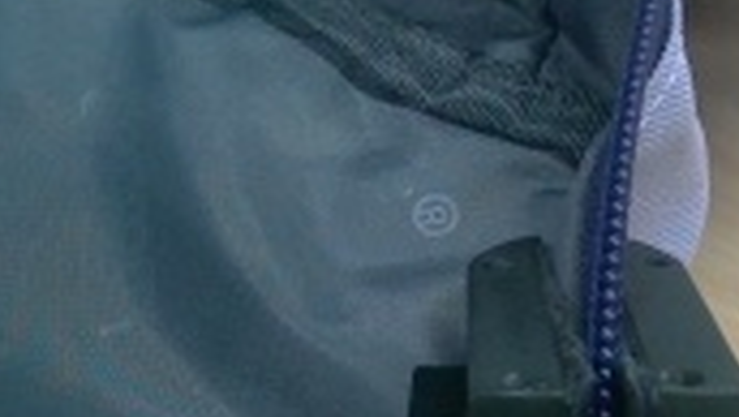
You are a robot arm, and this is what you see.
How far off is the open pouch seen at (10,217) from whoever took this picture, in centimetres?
The camera is 15.5 centimetres from the open pouch seen at (10,217).
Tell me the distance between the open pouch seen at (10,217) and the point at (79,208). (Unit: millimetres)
Roughly 10 millimetres.
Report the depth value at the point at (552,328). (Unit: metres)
Close to 0.085 metres.
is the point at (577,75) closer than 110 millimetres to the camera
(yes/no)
no
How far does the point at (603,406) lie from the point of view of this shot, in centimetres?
I'd say 7.9 centimetres.
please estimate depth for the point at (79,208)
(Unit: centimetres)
Its depth is about 15.5 centimetres.
